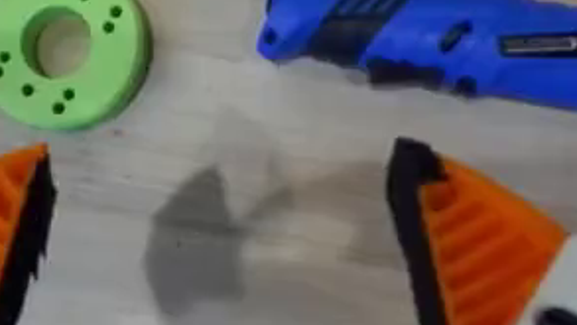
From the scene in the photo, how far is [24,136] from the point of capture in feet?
1.214

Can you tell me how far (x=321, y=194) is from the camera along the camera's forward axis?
14.51 inches

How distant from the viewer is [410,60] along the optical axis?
13.23 inches

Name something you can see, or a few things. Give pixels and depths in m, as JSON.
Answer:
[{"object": "blue powered screwdriver", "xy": [489, 50], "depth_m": 0.327}]

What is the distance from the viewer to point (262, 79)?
0.372 m

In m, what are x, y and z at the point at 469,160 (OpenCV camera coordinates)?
(0.088, -0.001, 0.369)

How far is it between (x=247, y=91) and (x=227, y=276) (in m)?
0.095

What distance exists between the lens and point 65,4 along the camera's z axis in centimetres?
35.3

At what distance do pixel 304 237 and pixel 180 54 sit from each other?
0.375 feet

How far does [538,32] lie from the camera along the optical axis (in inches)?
12.73

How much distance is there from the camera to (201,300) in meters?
0.365

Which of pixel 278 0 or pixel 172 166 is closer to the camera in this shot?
pixel 278 0

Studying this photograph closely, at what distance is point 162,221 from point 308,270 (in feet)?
0.255

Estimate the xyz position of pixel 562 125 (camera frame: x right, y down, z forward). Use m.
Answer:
(0.132, -0.019, 0.370)

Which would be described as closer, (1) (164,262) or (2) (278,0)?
(2) (278,0)

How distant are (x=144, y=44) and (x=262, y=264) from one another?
0.416ft

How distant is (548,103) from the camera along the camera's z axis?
34.2cm

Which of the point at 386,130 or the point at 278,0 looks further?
the point at 386,130
